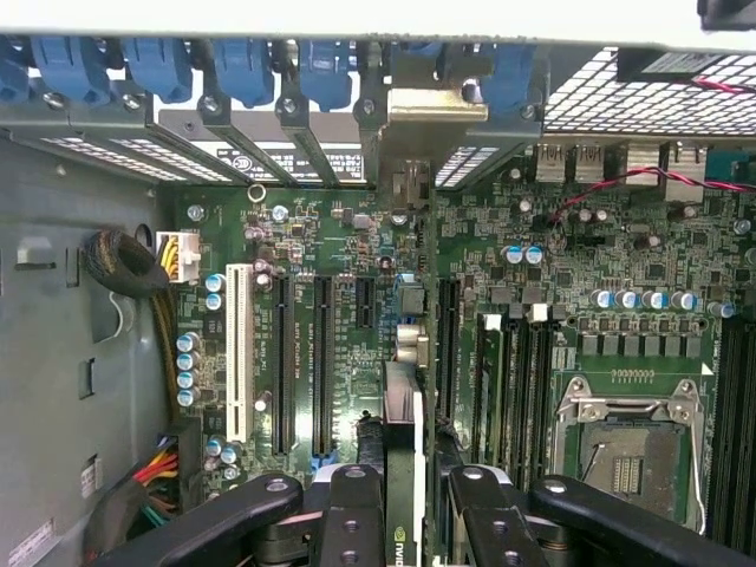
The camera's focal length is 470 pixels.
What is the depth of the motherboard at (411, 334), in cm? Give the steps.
Physical size ≈ 27.3 cm
Edges: (179, 319), (718, 355)
Apparent size = √((718 − 179)² + (355 − 319)²) = 540 px
Distance = focal length × physical size / apparent size = 470 × 27.3 / 540 = 23.8 cm
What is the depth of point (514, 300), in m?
0.231
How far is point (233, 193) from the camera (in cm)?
22.7
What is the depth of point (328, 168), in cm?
18.3
